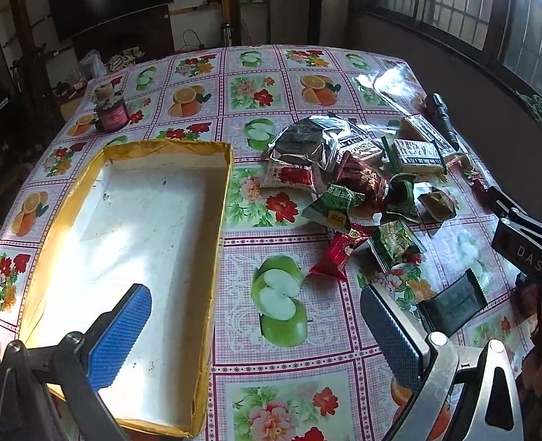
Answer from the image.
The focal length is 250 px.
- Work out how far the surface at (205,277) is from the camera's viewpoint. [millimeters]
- 217 millimeters.
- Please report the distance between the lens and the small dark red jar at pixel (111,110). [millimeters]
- 333 millimeters.
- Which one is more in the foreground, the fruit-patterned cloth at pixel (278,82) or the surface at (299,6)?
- The fruit-patterned cloth at pixel (278,82).
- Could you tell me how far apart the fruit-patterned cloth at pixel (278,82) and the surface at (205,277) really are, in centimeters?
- 37.1 centimeters.
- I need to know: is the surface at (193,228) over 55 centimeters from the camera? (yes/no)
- No.
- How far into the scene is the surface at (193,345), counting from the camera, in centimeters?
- 17.8 centimeters.
